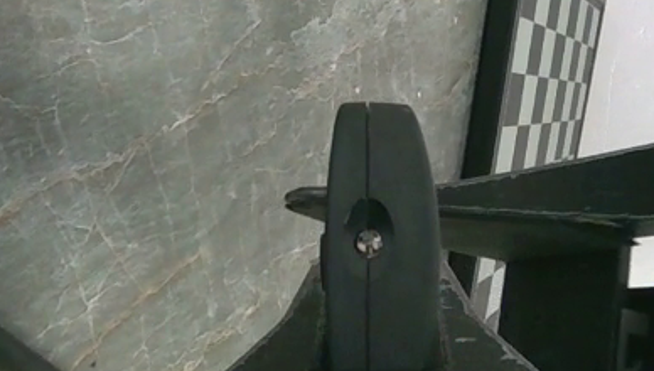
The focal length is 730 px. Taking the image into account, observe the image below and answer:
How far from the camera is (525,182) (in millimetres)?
181

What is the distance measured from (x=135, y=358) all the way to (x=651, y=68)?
0.64 meters

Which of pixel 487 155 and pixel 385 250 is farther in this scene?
pixel 487 155

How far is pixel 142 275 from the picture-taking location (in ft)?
0.75

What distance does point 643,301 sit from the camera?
0.19 meters

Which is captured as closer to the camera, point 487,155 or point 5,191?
point 5,191

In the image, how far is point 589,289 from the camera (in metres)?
0.20

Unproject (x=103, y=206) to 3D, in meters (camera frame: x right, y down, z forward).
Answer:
(-0.062, 0.006, 0.209)

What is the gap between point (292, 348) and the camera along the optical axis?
0.10m

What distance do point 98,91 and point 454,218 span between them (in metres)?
0.10

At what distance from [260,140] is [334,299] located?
7.07 inches

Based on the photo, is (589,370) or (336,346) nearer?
(336,346)

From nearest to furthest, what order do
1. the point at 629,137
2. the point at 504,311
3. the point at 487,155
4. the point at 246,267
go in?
the point at 504,311 < the point at 246,267 < the point at 487,155 < the point at 629,137

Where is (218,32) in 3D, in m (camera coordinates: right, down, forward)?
(-0.034, -0.049, 0.236)

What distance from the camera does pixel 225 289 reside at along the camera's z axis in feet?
0.88

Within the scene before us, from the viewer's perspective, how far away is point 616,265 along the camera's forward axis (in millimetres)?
191

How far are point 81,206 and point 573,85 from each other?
53.6 cm

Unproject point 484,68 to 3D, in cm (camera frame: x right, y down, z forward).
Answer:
(10.1, -7.5, 45.9)

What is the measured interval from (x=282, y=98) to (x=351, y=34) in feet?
0.18

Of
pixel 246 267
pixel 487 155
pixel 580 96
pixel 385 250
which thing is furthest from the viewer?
pixel 580 96

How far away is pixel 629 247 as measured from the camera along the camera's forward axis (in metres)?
0.18

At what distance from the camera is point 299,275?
31.4 cm
